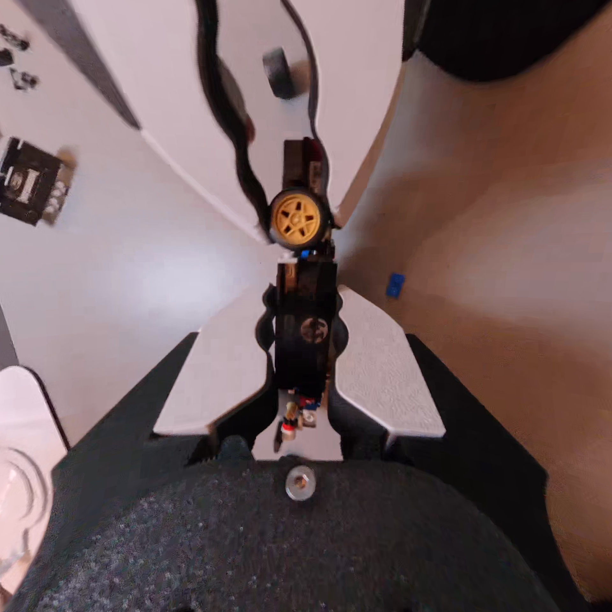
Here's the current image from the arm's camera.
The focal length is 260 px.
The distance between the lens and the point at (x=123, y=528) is 0.043 meters.
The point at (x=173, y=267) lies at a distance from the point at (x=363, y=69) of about 0.201 meters.
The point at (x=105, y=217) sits 0.228 meters from the camera.
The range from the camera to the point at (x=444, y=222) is 0.173 meters.
